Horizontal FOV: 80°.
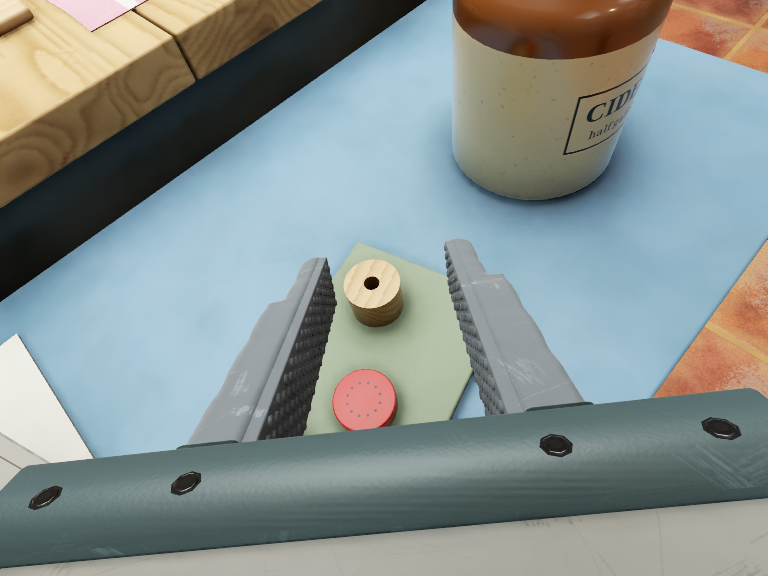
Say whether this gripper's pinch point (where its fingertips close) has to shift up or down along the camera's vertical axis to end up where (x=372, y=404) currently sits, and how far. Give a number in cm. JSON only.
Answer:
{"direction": "down", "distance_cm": 8.2}

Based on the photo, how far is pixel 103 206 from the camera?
47.6 cm

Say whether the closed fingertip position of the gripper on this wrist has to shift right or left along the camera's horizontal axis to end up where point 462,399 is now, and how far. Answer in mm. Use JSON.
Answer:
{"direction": "right", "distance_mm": 51}

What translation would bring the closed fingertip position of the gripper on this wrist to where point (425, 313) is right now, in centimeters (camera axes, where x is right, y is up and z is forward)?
(2.8, -2.6, 12.7)

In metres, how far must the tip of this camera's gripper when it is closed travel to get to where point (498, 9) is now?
0.18

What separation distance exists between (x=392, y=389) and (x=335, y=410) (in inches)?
1.54

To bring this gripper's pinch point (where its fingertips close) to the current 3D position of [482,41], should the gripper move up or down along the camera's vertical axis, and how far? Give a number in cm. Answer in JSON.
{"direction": "up", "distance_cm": 15.0}

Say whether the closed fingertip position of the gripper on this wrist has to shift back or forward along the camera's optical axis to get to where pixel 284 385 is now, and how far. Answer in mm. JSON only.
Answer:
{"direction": "back", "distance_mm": 87}

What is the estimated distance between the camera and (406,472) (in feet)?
0.23

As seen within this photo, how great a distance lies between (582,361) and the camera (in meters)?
0.31

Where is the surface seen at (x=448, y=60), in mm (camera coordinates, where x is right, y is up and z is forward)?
(71, 249, 498)

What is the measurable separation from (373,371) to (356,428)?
0.04 meters

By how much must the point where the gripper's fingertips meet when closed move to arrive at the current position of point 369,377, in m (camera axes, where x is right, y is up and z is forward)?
(-0.012, -0.066, 0.094)

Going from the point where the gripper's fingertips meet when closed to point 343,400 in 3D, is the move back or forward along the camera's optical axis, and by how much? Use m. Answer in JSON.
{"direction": "forward", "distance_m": 0.088}

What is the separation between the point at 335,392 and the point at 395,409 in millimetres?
41

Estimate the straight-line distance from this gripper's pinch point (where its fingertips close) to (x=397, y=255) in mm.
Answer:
168

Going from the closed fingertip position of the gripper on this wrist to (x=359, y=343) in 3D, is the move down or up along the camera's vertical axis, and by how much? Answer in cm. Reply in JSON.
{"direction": "down", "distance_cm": 4.7}

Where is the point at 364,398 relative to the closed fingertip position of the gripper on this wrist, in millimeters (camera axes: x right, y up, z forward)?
(-15, -78, 87)

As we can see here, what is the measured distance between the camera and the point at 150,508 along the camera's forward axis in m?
0.07

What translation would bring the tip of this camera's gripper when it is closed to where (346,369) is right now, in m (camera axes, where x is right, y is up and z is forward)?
(-0.029, -0.064, 0.112)
